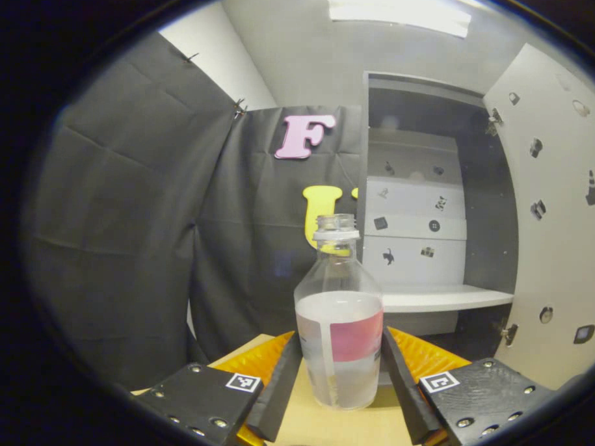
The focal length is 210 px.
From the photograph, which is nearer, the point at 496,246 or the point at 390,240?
the point at 496,246

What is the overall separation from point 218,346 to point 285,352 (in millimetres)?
1117

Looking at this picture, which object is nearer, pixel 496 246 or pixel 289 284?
pixel 496 246

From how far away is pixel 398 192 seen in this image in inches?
25.22

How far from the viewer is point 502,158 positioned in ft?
1.014

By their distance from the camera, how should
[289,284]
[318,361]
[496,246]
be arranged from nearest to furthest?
[318,361] → [496,246] → [289,284]

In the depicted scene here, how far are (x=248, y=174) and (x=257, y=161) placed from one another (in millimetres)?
95

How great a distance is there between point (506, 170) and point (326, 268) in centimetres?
55.0

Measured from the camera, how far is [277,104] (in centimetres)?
275.5

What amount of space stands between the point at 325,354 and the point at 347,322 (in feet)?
0.101

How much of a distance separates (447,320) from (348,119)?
1216 mm

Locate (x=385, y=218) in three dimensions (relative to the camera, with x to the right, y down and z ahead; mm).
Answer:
(287, -16, 632)

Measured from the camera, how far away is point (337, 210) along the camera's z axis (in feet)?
2.844

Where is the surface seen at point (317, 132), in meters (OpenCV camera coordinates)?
(0.089, -0.565, 1.039)

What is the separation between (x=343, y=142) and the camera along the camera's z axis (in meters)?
0.988

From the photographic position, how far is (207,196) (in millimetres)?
1011

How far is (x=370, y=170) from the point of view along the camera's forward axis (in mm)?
689

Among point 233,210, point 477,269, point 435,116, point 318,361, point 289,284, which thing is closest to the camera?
point 318,361

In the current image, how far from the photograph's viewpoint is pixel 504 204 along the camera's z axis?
31.9cm

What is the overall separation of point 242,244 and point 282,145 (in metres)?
0.618

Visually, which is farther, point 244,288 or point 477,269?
point 244,288

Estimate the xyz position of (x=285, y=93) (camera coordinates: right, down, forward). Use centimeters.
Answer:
(-29.4, -210.1, 245.2)

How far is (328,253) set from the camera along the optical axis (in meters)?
0.121
